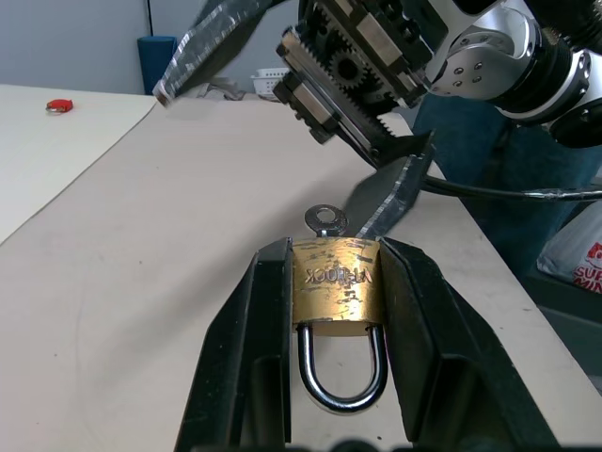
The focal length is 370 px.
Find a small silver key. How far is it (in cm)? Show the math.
Pixel: (326, 219)
Edges: (305, 220), (347, 220)
Size in pixels = 347 - 305 = 42 px
Physical size ≈ 1.3 cm
Depth = focal length · physical size / size in pixels = 370 · 1.3 / 42 = 11.5 cm
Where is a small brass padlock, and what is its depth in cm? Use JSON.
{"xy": [338, 294], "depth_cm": 8.3}
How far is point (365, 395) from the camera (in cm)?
7.9
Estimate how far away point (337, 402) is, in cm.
8.0
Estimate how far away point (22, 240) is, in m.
0.279
